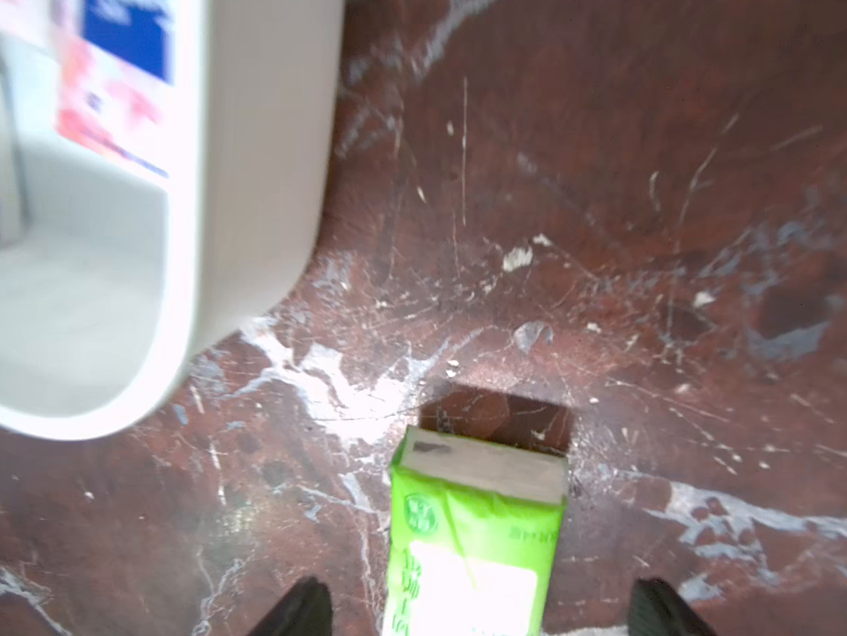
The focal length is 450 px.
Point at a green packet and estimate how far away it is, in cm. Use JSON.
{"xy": [477, 496], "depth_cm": 12.6}
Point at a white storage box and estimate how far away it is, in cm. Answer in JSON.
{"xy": [49, 332], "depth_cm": 12.3}
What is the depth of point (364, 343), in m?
0.151
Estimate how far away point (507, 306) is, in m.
0.136
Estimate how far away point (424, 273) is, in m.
0.139
